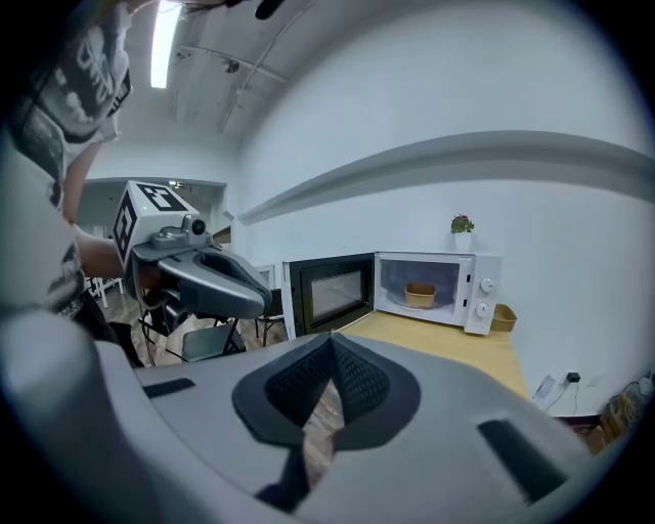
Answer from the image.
distance from camera to the spot at pixel (x=304, y=187)? Roughly is fine. -> Roughly 129 cm.
Where in the image can you see any container? -> (x=420, y=296)
Check whether the camera can see a little plant. -> yes
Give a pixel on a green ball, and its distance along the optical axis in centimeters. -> I can't tell, because I don't see any green ball.
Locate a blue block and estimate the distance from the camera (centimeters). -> I don't see the blue block anywhere in the frame.
